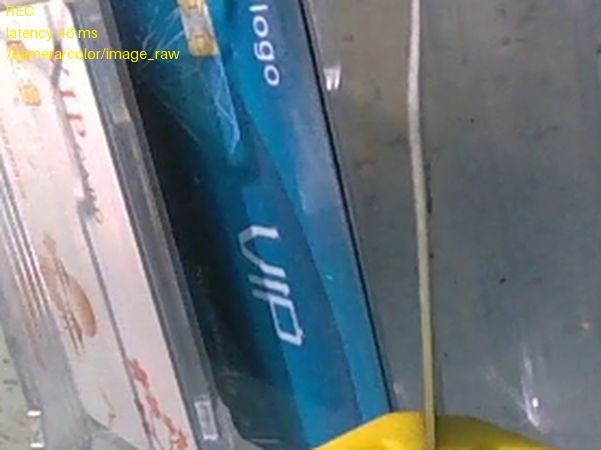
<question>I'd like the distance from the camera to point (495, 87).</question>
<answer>I'd say 165 millimeters.</answer>
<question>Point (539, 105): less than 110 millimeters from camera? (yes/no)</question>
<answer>no</answer>
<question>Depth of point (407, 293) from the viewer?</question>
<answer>That's 181 millimeters.</answer>
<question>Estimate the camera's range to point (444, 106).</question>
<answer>Depth: 168 millimeters.</answer>
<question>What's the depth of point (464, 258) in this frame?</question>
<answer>I'd say 177 millimeters.</answer>
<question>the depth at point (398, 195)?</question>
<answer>Looks like 175 millimeters.</answer>
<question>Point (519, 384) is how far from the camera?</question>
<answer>The camera is 186 millimeters from point (519, 384).</answer>
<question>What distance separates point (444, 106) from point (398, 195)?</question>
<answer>About 21 millimeters.</answer>
